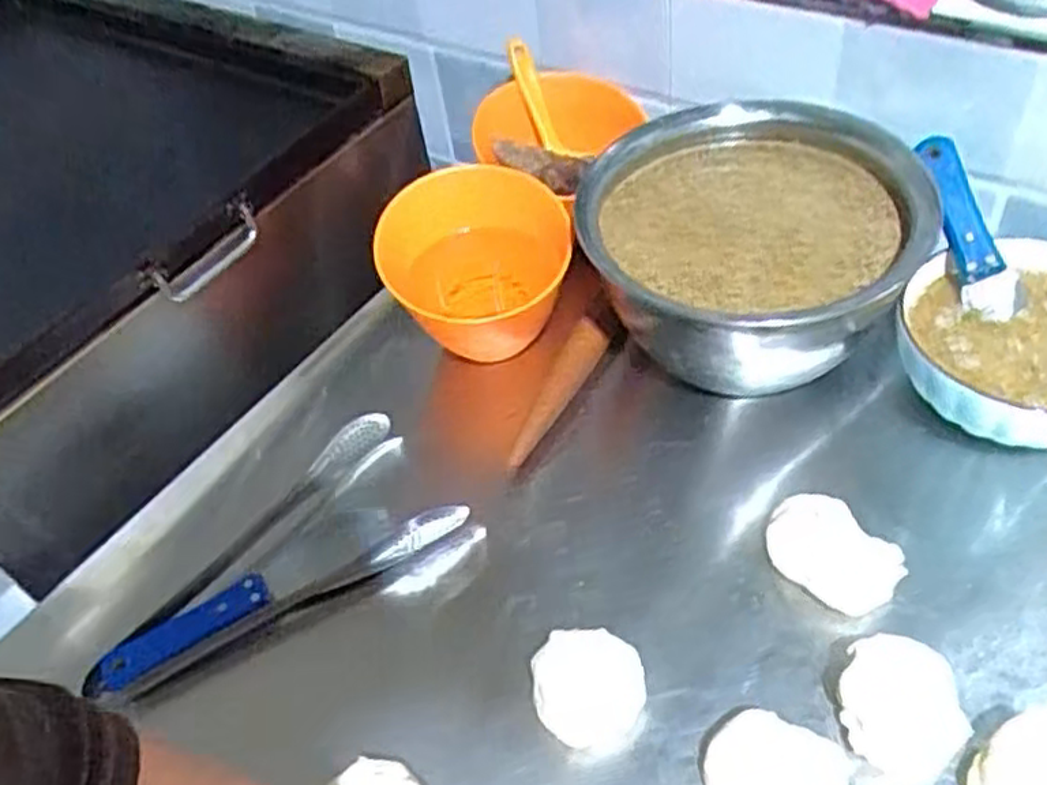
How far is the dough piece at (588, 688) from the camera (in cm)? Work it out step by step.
Edges: (588, 628), (588, 750)
Physical span ≈ 7.6 cm
Apparent span = 750 − 628 = 122 px
Focal length ≈ 880 px
Distance from the camera = focal length × physical span ÷ apparent span = 880 × 7.6 ÷ 122 = 54.8 cm
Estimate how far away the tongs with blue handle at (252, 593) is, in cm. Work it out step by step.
Edges: (113, 707), (462, 504)
Physical span ≈ 29.1 cm
Apparent span = √((462 − 113)² + (707 − 504)²) = 404 px
Distance from the camera = focal length × physical span ÷ apparent span = 880 × 29.1 ÷ 404 = 63.4 cm
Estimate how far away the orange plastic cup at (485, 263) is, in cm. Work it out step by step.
Edges: (372, 257), (572, 257)
Physical span ≈ 16.9 cm
Apparent span = 572 − 372 = 200 px
Distance from the camera = focal length × physical span ÷ apparent span = 880 × 16.9 ÷ 200 = 74.4 cm
